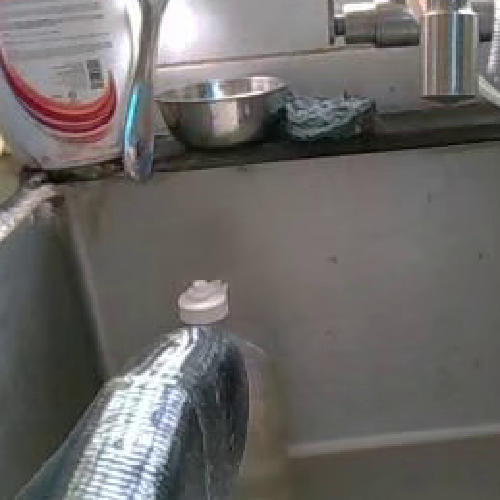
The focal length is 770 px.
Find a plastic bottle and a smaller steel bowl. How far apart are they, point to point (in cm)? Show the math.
Plastic bottle: at (51, 35), depth ≈ 44.7 cm
Smaller steel bowl: at (226, 112), depth ≈ 47.1 cm
Offset across the image ≈ 10.7 cm
Depth offset = 47.1 - 44.7 = 2.4 cm
Total distance = √(offset across the image² + depth offset²) = √(10.7² + 2.4²) = 11.0 cm
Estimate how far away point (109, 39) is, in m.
0.46
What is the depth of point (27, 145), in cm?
46.9
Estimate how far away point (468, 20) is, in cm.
29.2
